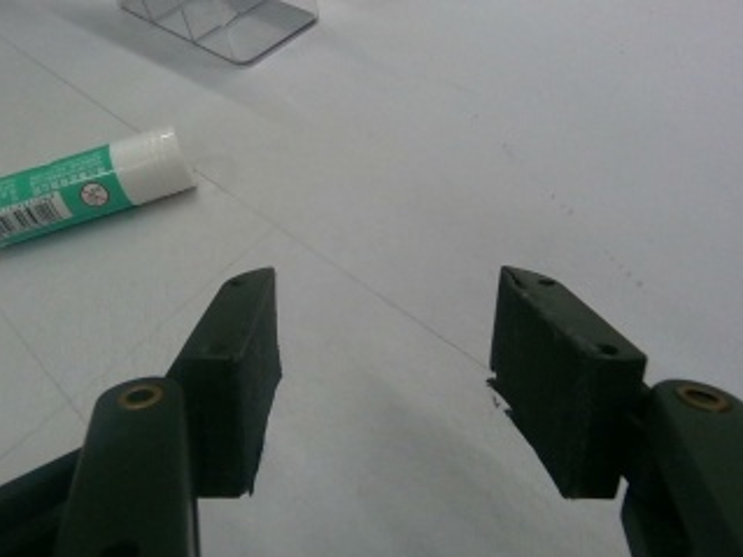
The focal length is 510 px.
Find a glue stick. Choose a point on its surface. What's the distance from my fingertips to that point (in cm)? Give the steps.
Where the fingertips would meet: at (381, 308), depth: about 11.2 cm
Glue stick: at (8, 210), depth: about 18.5 cm
Ahead = object depth - fingertip depth = 18.5 - 11.2 = 7.3 cm
Right of the fingertips: about -13.1 cm
Down from the fingertips: about -3.2 cm
Distance = sqrt(ahead^2 + right^2 + down^2) = sqrt(7.3^2 + (-13.1)^2 + (-3.2)^2) = 15.3 cm
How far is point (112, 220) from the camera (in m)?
0.205
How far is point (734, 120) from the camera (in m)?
0.201
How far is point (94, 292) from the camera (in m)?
0.185
